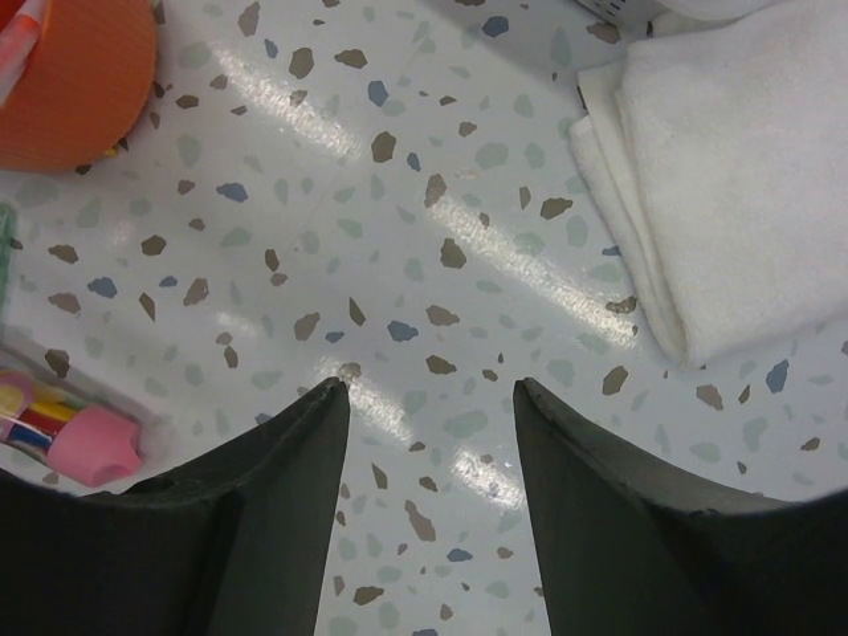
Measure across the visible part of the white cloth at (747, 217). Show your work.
True size ≈ 16.9 cm
Endpoints: (698, 32), (779, 335)
Apparent size = √((779 - 698)² + (335 - 32)²) = 314 px
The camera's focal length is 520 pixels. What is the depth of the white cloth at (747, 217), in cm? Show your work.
Distance from the camera = focal length × true size / apparent size = 520 × 16.9 / 314 = 28.0 cm
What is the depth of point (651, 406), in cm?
32.7
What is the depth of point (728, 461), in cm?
32.9
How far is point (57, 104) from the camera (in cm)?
24.3
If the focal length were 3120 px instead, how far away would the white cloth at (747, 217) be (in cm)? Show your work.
Distance from the camera = focal length × true size / apparent size = 3120 × 16.9 / 314 = 167.9 cm
